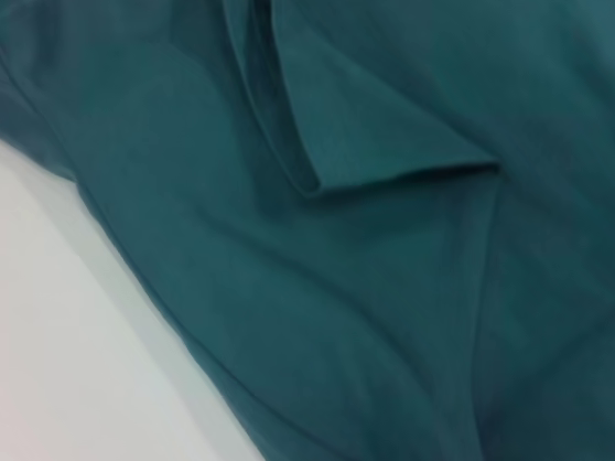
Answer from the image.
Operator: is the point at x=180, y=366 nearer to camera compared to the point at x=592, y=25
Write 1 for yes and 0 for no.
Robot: 1
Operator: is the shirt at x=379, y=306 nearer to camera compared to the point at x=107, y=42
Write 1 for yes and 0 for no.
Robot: 1
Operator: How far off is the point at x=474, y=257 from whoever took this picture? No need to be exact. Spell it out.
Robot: Twenty-three centimetres.
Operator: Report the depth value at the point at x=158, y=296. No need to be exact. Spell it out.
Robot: Twenty-two centimetres.
